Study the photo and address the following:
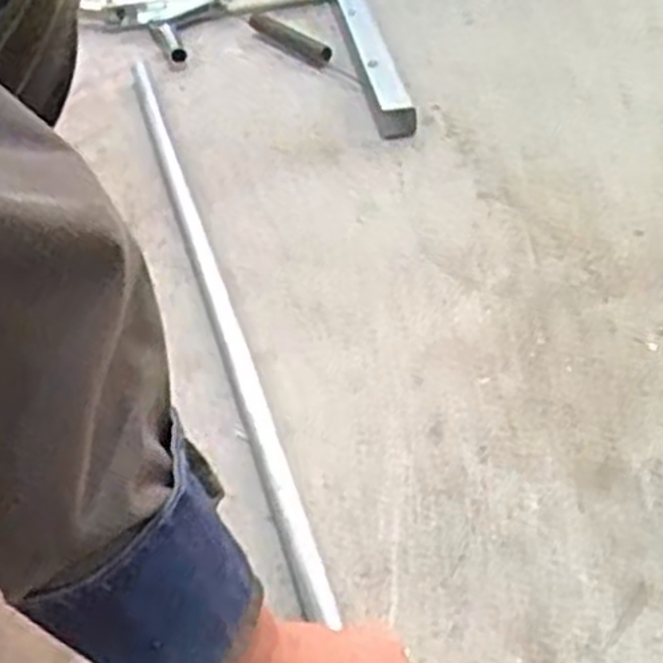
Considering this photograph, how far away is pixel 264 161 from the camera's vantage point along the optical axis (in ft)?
3.096

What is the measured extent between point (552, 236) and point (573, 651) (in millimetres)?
390

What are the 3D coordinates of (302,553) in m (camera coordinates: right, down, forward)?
(-0.017, 0.132, 0.557)

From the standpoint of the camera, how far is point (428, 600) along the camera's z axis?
1.779ft

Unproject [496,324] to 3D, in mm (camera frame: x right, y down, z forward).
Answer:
(127, -5, 714)

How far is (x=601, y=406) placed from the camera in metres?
0.638

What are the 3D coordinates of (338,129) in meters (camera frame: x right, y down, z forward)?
(0.009, -0.206, 0.965)

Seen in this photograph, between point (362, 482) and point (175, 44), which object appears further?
point (175, 44)

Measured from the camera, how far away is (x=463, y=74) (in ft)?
3.322

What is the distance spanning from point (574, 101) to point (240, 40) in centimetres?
41.2

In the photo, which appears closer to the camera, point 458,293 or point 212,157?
point 458,293

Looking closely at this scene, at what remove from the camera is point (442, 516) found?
1.921 feet

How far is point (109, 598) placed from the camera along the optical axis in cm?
31.9

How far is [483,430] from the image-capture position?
2.081ft

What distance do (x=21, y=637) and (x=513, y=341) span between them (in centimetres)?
38.6

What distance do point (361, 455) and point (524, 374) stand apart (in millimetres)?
137

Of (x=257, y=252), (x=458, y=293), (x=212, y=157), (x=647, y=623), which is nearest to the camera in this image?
(x=647, y=623)

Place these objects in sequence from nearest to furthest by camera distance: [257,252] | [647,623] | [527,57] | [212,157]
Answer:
[647,623] < [257,252] < [212,157] < [527,57]

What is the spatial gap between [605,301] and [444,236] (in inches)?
6.27

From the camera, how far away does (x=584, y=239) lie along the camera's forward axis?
785 millimetres

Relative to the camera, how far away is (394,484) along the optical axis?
60.9 centimetres

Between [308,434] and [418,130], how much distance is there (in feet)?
1.301

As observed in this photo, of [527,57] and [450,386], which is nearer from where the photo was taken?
[450,386]
